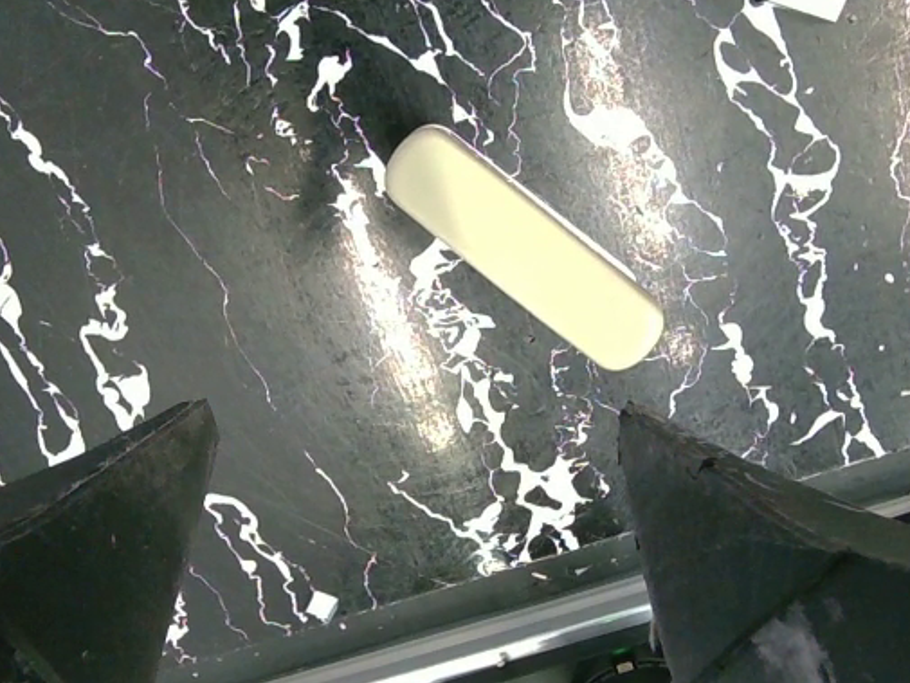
Depth reading at the pale bar @ 523,245? Answer in a sentence.
=> The distance from the camera to the pale bar @ 523,245 is 223 millimetres.
Determine the physical width of the pale bar @ 523,245. Answer in a sentence.
=> The pale bar @ 523,245 measures 29 millimetres across.
Actual length of the pale bar @ 523,245, please. Answer in a sentence.
=> In the real world, the longest dimension of the pale bar @ 523,245 is about 105 millimetres.
